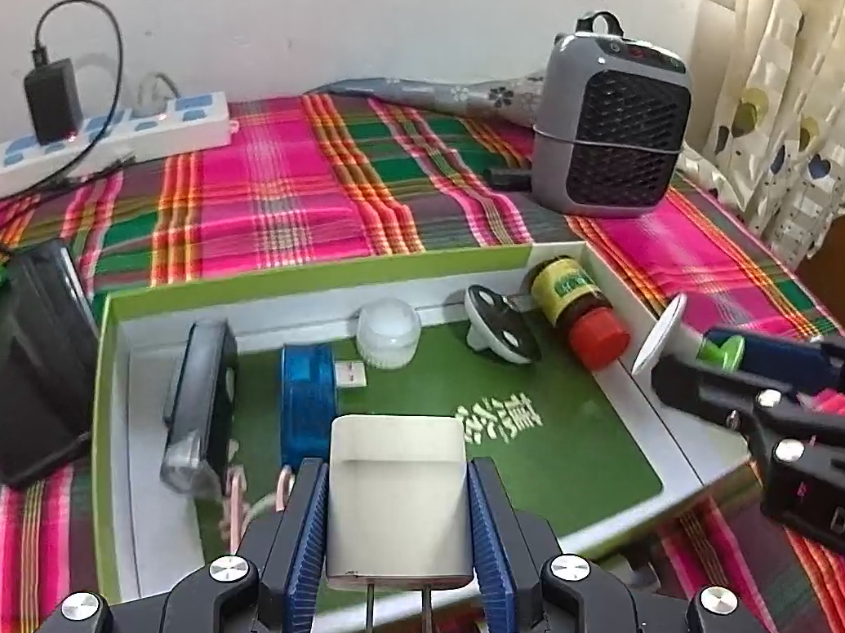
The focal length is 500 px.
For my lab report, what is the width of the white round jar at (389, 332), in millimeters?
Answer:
28 mm
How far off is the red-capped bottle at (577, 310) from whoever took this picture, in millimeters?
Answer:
228 mm
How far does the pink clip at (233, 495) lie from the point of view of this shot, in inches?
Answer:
6.0 in
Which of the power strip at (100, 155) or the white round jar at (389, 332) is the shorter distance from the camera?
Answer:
the white round jar
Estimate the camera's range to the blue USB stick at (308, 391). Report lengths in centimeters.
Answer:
18.8 cm
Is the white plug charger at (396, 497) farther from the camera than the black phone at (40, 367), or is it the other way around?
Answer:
the black phone
